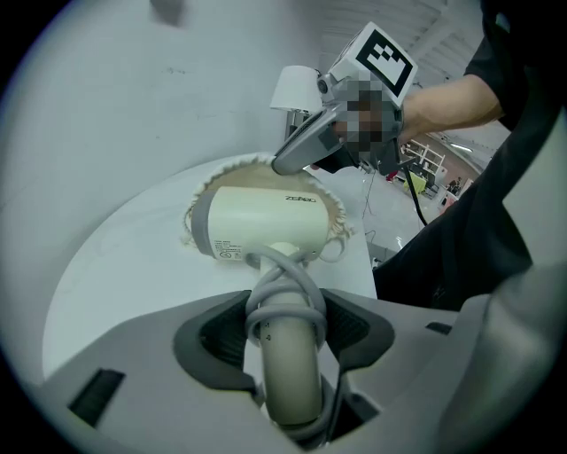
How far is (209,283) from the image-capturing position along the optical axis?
139 mm

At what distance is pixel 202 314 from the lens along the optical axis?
0.202ft

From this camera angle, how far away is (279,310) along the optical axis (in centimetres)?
7.4

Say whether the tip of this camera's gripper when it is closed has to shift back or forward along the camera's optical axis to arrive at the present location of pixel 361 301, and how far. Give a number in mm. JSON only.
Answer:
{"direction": "back", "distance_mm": 32}

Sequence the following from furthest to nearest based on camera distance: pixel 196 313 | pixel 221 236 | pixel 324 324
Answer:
pixel 221 236 > pixel 324 324 > pixel 196 313

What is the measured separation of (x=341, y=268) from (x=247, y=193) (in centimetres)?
15.7

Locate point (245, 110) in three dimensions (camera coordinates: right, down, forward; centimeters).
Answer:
(-17.9, -55.3, 50.1)

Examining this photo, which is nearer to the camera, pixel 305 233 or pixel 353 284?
pixel 305 233

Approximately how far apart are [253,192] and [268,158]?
0.057 meters

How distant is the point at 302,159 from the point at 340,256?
14.7cm

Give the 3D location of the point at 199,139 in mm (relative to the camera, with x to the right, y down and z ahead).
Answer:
(-291, -304, 370)

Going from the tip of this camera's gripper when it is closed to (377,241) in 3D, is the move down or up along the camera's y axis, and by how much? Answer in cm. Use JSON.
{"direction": "down", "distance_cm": 12.3}

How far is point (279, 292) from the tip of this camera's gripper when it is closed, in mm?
25

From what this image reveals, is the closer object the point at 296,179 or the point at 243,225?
the point at 243,225

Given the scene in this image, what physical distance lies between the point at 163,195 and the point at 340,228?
0.390 meters

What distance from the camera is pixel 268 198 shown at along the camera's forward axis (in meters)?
0.123

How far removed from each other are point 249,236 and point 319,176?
0.372m

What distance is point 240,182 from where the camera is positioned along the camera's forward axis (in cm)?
15.8

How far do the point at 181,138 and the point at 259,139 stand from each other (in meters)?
0.499

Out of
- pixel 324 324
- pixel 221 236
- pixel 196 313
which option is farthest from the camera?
pixel 221 236

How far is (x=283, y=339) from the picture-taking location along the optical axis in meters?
0.067

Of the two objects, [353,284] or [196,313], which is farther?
[353,284]

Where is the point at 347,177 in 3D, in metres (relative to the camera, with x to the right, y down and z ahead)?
(0.240, -0.184, 0.456)

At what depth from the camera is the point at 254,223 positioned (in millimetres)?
118

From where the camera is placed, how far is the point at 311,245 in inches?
4.92

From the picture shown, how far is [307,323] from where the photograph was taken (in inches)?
3.11

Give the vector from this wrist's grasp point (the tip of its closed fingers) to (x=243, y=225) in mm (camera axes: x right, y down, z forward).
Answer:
(-44, -55, 7)
